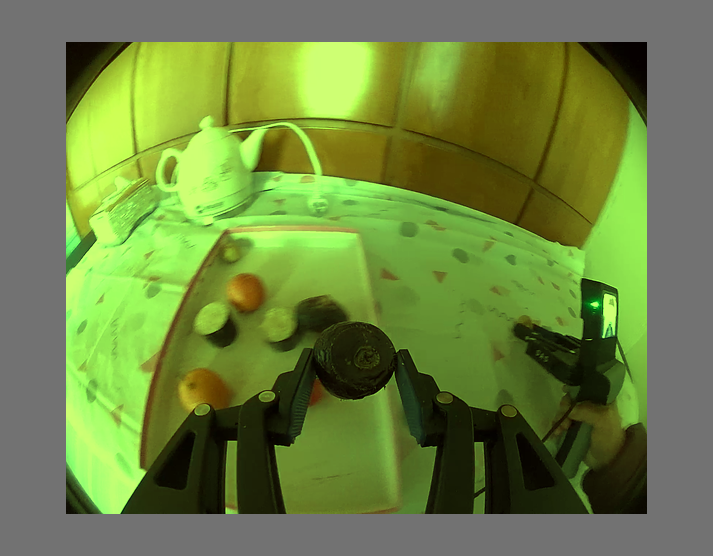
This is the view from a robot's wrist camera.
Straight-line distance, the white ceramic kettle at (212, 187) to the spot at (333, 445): 39 centimetres.
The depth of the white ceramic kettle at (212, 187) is 28 centimetres.
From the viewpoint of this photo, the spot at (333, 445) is 14 centimetres away.
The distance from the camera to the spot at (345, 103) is 32 centimetres.
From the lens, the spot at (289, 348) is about 18 centimetres away.
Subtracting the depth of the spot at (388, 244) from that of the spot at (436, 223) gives 8 centimetres.
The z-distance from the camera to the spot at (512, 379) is 19 centimetres.
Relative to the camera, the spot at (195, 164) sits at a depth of 25 centimetres.
